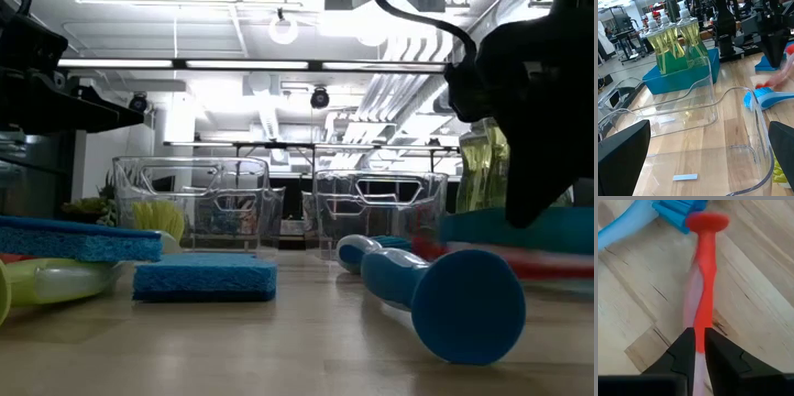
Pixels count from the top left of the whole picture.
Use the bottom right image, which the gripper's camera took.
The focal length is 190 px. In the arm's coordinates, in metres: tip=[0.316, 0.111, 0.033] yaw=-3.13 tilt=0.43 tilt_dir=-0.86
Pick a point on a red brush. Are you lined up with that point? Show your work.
Red brush: at (701, 285)
Going straight down, the gripper lands at: (710, 326)
Gap right in the picture: about -0.006 m
Gap up in the picture: about 0.030 m
Picture right, in the arm's axes = (cos(yaw), sin(yaw)) = (cos(-3.13), sin(-3.13)) = (-1.000, -0.012)
Picture up, in the arm's axes = (-sin(yaw), cos(yaw)) = (0.012, -1.000)
Move = gap right * picture right + gap up * picture up = -0.006 * (-1.000, -0.012) + 0.030 * (0.012, -1.000) = (0.006, -0.030) m
Goal = tip + move = (0.316, 0.111) + (0.006, -0.030) = (0.322, 0.081) m
Length of the move = sqrt(0.006^2 + (-0.030)^2) = 0.031 m
Lined up (within 0.02 m)? 0.031 >= 0.02, so no
